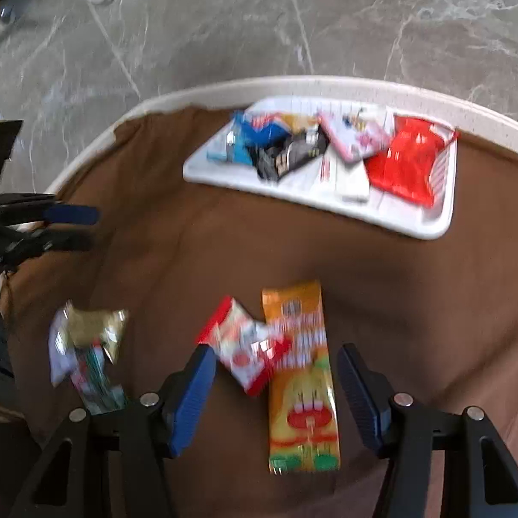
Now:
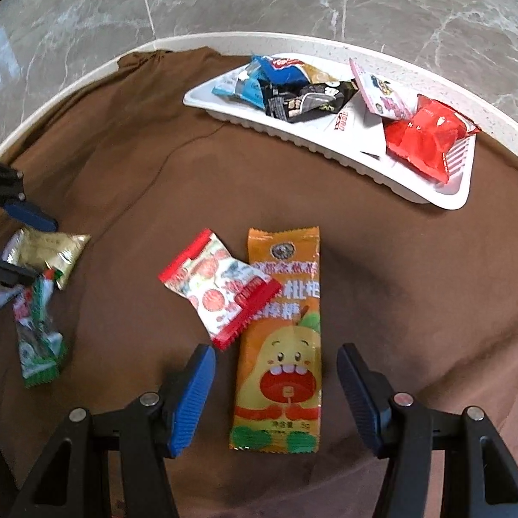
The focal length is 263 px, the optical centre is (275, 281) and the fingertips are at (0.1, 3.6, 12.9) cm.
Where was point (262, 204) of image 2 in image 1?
[270, 264]
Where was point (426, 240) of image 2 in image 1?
[418, 268]
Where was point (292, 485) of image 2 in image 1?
[321, 496]
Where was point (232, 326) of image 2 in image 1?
[259, 377]
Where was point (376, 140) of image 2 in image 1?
[359, 183]
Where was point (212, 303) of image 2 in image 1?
[240, 360]
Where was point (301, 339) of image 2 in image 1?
[316, 378]
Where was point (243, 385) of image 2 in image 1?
[275, 421]
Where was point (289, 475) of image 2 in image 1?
[318, 488]
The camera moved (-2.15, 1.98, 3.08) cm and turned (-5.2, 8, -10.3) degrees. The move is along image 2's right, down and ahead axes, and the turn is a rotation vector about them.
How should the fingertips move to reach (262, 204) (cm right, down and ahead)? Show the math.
Match in image 1: (270, 264)
Lens distortion: too large to triangulate
Depth by eye ~ 18.4 cm
Right of the camera ~ -0.9 cm
Down from the camera ~ -5.6 cm
Offset = (right, down, depth) - fingertips = (-0.9, -5.6, 18.4) - (0.1, 3.6, 12.9) = (-1.0, -9.2, 5.5) cm
Would closing now pinch that exact spot? no
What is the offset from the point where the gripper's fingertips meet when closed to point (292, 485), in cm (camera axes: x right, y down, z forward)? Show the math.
Match in image 1: (321, 496)
Lens distortion: significant, but it mostly cancels in the depth
Without the rotation = (321, 496) rotated by (5.2, -8, 10.3) degrees = (248, 459)
Shift in x = 248 - 292 = -44 px
Pixels from centre = 248 - 275 = -27 px
Depth = (focal length * move right - pixels from centre * move ahead) / shift = (263 * (-2.15) - (-27) * 3.08) / (-44) = (-565.45 - (-83.16)) / (-44) = -482.29 / (-44) = 11.0 cm
Right of the camera ~ 0.9 cm
Down from the camera ~ 11.0 cm
Offset = (right, down, depth) - fingertips = (0.9, 11.0, 11.0) - (0.1, 3.6, 12.9) = (0.8, 7.4, -1.9) cm
Would closing now pinch that exact spot? no
